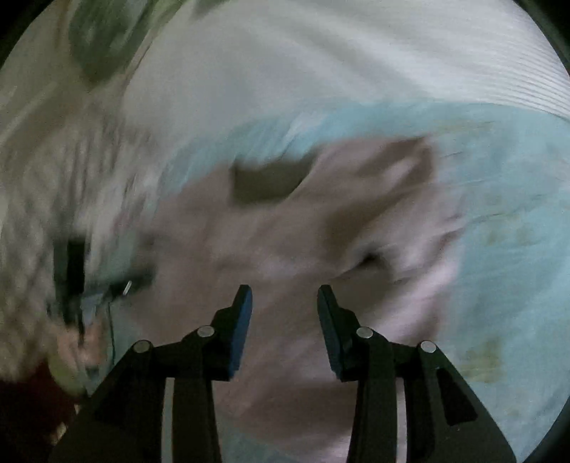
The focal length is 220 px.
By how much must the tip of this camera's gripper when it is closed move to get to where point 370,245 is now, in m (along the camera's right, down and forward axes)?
(0.075, -0.028, 0.053)

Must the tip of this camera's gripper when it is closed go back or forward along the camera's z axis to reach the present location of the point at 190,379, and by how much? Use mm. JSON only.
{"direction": "back", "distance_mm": 76}

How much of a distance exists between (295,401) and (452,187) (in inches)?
9.79

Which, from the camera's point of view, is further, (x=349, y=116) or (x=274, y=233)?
(x=349, y=116)

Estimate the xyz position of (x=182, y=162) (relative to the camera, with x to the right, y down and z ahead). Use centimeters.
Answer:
(-29.8, -21.8, 57.6)

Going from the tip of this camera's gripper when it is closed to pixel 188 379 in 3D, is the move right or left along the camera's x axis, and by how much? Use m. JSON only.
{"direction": "left", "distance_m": 0.031}

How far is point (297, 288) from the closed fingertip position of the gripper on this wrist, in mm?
79

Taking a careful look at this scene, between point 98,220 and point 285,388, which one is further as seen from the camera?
point 98,220

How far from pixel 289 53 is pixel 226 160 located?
24.9 centimetres

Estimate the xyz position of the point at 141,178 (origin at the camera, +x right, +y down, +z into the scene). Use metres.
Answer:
(-0.437, -0.176, 0.561)

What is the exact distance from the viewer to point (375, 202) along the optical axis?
204 millimetres

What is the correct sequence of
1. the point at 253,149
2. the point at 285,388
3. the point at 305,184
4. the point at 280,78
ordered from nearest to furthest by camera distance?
the point at 285,388, the point at 305,184, the point at 280,78, the point at 253,149

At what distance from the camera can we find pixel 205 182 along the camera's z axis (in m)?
0.43

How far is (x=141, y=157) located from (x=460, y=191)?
0.83m

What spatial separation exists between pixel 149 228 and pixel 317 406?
525 mm

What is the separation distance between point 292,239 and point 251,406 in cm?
17.9

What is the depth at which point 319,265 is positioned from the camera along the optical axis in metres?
0.21

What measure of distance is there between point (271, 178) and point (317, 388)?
27.5 cm

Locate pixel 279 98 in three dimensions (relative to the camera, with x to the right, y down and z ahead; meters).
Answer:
(-0.006, -0.260, 0.359)

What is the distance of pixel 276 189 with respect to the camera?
0.30 m

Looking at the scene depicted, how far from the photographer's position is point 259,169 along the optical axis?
351mm

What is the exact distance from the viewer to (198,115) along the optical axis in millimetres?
457

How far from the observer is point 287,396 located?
0.15 meters

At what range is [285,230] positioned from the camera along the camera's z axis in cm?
24.9

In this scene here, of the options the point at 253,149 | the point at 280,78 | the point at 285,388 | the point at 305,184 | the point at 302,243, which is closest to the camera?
the point at 285,388

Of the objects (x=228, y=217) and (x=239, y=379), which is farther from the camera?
(x=228, y=217)

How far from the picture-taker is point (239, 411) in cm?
15.6
